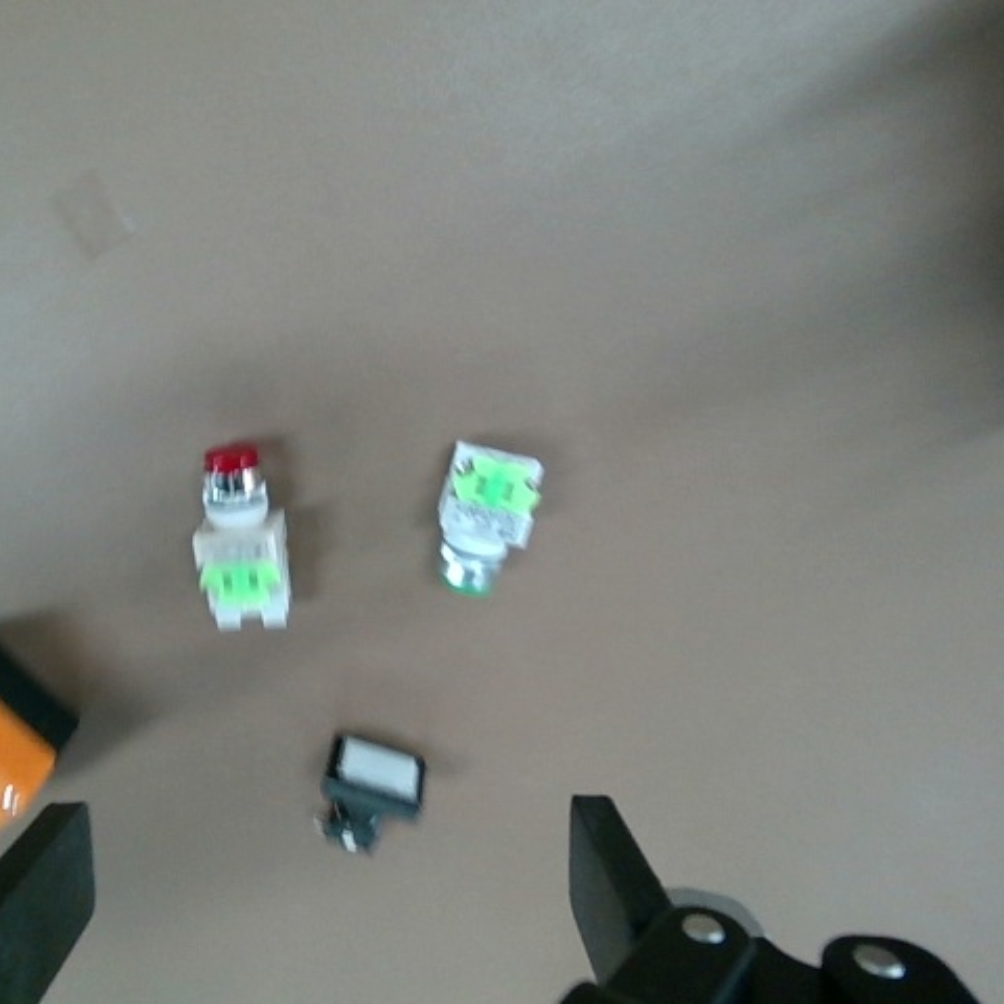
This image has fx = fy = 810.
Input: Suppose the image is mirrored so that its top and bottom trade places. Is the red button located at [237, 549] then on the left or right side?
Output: Left
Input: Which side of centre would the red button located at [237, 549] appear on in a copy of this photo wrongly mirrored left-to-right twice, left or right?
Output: Left
